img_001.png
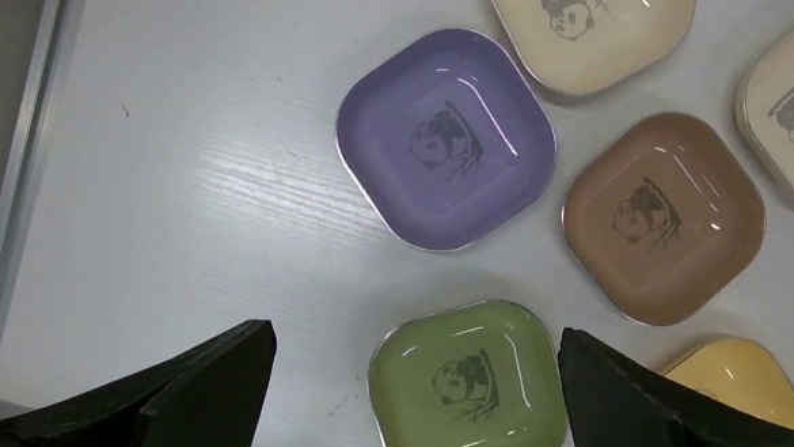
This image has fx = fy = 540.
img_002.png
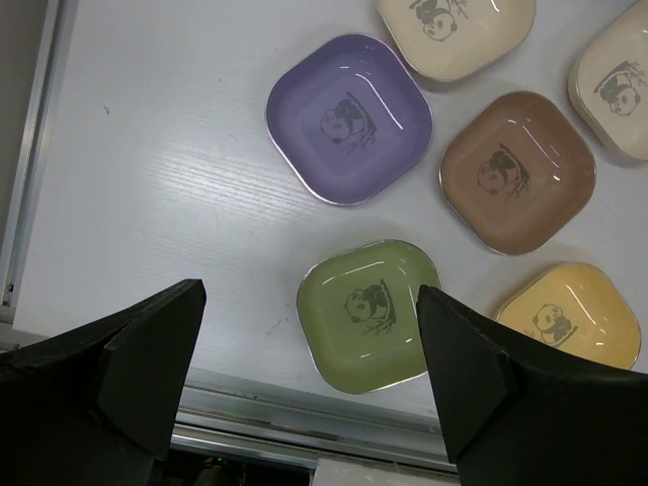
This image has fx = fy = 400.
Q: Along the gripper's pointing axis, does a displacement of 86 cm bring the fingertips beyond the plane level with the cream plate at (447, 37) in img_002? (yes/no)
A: yes
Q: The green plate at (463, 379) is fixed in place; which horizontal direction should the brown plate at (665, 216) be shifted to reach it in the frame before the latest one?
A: left
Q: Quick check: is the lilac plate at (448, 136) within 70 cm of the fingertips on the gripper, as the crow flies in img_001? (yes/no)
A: yes
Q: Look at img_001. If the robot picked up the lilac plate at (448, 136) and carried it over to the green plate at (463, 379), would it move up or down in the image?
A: down
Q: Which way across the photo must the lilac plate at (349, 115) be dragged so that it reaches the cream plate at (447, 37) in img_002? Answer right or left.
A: right
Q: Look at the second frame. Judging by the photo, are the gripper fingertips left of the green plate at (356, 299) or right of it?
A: left
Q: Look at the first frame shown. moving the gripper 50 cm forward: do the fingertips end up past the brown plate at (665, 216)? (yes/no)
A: yes
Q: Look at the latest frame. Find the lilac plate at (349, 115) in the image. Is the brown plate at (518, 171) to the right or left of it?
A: right
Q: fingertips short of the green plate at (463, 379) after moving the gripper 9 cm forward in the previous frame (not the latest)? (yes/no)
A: yes
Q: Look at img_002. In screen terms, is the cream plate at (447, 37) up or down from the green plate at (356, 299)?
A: up
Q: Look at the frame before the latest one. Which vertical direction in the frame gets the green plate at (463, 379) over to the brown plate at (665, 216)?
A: up
